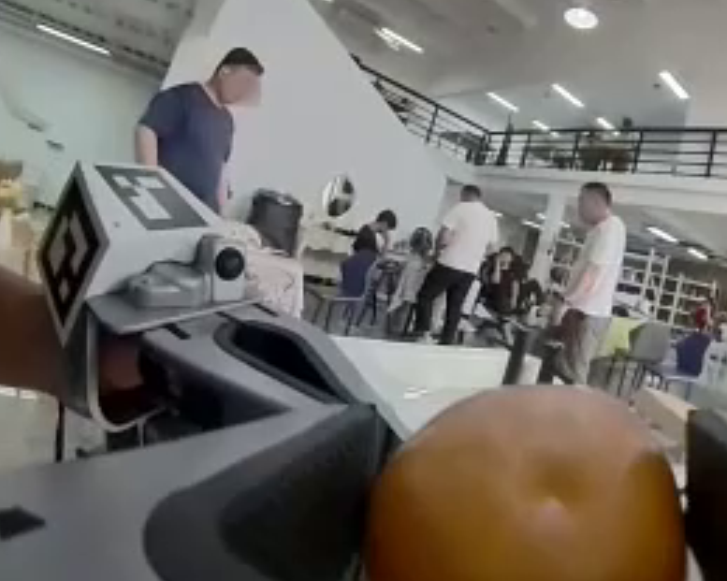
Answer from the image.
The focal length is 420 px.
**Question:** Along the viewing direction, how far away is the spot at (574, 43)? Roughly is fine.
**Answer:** 572 centimeters.

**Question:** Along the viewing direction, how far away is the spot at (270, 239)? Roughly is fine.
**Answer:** 488 centimeters.

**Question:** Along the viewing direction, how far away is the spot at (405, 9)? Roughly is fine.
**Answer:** 696 centimeters.

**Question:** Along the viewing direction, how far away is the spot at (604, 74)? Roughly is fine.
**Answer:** 529 centimeters.

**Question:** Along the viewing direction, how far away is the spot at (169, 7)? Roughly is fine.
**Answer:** 404 centimeters.

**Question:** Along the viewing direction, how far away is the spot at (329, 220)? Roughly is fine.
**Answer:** 580 centimeters.

